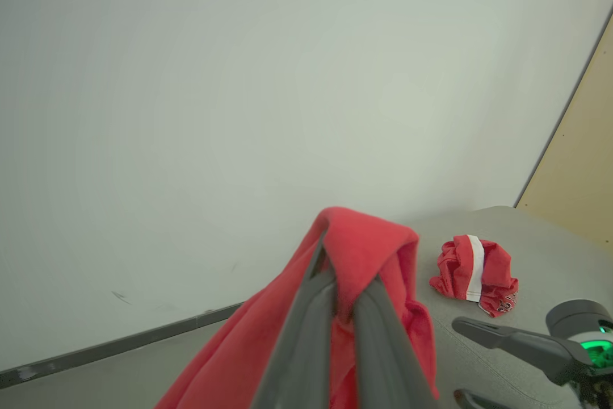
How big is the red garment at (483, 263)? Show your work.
Actual size ~ 13.1 cm
Opposite edges: (467, 300), (493, 242)
Size in pixels = sqrt((493 - 467)**2 + (300 - 242)**2) = 64 px
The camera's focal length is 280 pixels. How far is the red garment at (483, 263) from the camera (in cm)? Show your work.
Depth = focal length * actual size / size in pixels = 280 * 13.1 / 64 = 57.3 cm
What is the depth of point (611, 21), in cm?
142.1
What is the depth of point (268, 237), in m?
0.832
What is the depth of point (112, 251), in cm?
59.3
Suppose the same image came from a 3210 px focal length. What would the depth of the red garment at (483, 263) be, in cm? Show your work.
Depth = focal length * actual size / size in pixels = 3210 * 13.1 / 64 = 657.0 cm
